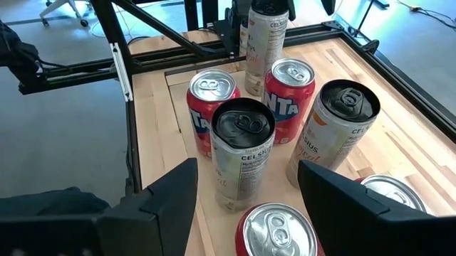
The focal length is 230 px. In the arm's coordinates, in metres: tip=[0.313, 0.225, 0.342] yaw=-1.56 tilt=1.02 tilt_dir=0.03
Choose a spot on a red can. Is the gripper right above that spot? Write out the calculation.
Red can: pixel (274, 228)
Where the gripper would land: (249, 220)
Offset right in the image: about 0.019 m
Offset up in the image: about -0.006 m
Image right, in the arm's axes = (cos(yaw), sin(yaw)) = (cos(-1.56), sin(-1.56)) = (0.011, -1.000)
Image up, in the arm's axes = (-sin(yaw), cos(yaw)) = (1.000, 0.011)
Move = offset right * image right + offset up * image up = 0.019 * (0.011, -1.000) + (-0.006) * (1.000, 0.011) = (-0.006, -0.019) m
Goal = tip + move = (0.313, 0.225) + (-0.006, -0.019) = (0.307, 0.206) m
Length of the move = sqrt((-0.006)^2 + (-0.019)^2) = 0.01992 m
Lined up (within 0.02 m)? 0.01992 < 0.02, so yes
